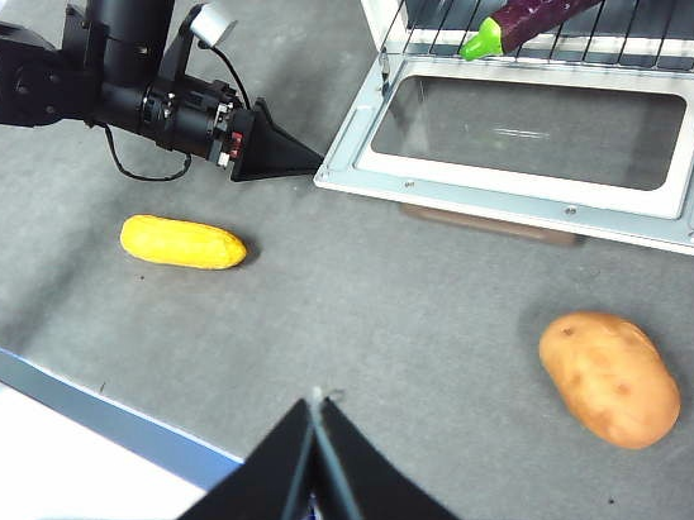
Comparing how far the eggplant at 528,23 and the brown potato at 607,377 are from the camera, the farther is the eggplant.
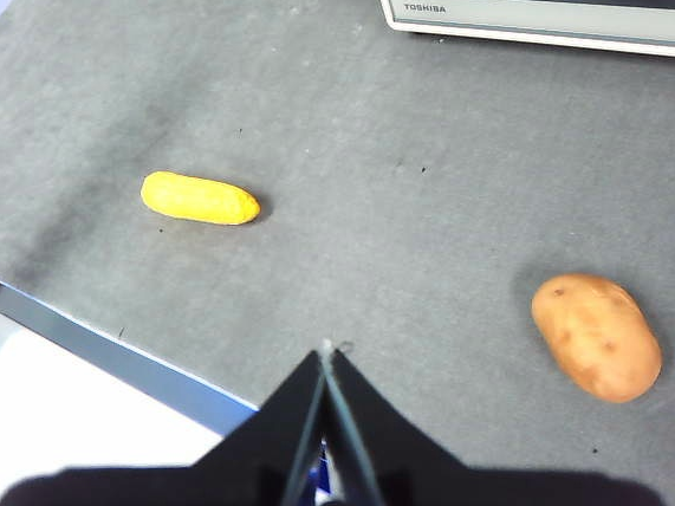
Comparing how far the corn cob at 200,199 and the brown potato at 596,336 are from the camera, the farther is the corn cob.
